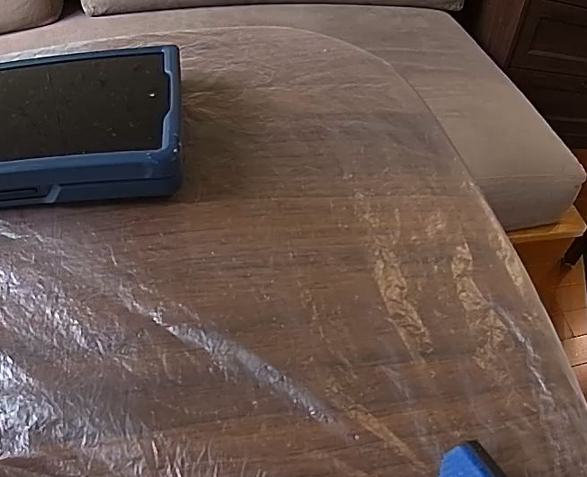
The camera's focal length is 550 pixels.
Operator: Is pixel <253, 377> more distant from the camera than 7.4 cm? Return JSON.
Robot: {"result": true}
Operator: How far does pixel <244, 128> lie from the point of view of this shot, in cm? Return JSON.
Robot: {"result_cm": 18.1}
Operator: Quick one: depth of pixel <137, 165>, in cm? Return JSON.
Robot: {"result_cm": 14.6}
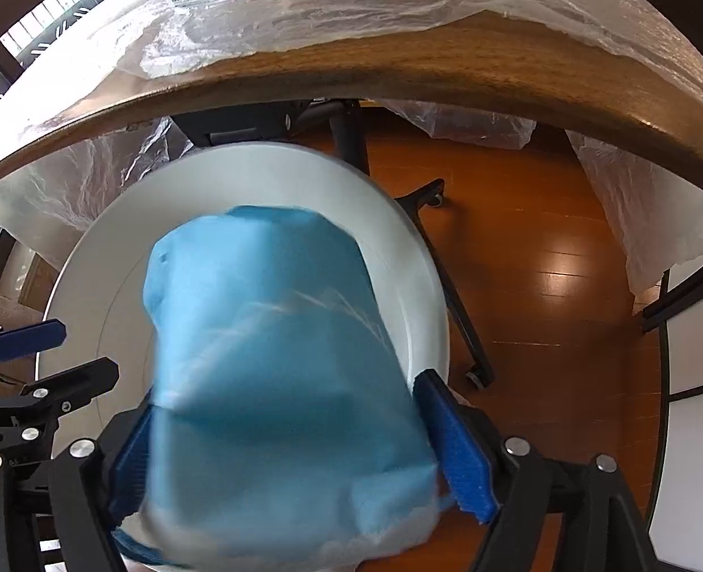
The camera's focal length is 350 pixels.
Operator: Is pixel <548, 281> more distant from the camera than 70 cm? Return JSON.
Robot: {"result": true}
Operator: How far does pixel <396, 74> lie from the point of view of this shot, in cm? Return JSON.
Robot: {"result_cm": 9.4}
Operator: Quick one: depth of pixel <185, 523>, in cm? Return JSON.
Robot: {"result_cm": 6.5}
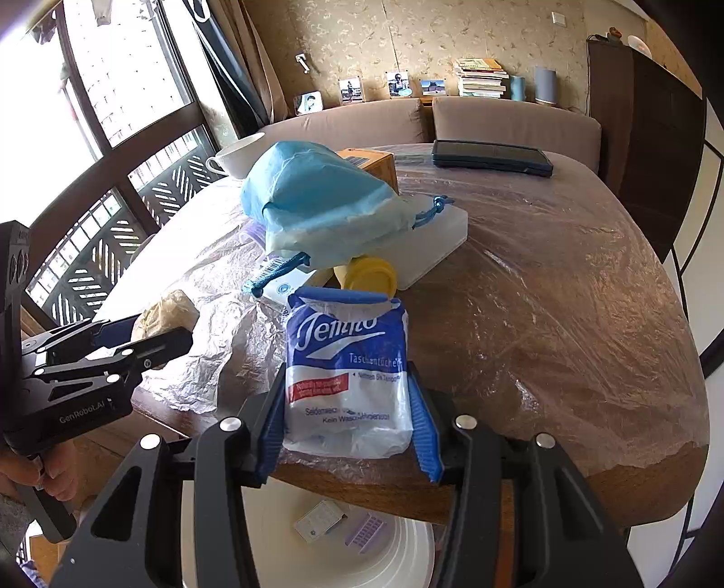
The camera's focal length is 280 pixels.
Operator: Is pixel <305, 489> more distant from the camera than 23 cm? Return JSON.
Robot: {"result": false}
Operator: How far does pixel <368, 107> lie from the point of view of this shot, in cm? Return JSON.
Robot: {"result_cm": 109.4}
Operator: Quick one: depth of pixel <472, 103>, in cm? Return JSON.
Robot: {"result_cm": 93.8}
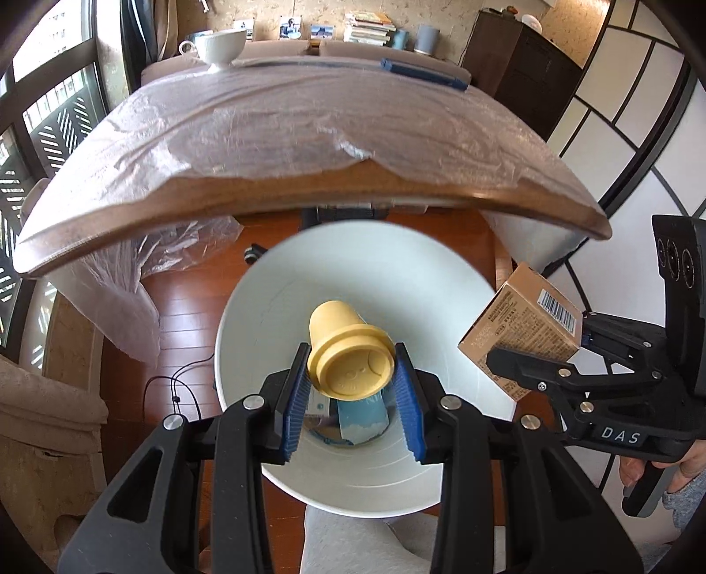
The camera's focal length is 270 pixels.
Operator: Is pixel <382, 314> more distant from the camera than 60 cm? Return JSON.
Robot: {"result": false}
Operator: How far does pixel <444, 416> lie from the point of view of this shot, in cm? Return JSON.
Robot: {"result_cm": 7.2}
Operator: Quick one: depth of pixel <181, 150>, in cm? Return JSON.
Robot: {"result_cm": 15.7}
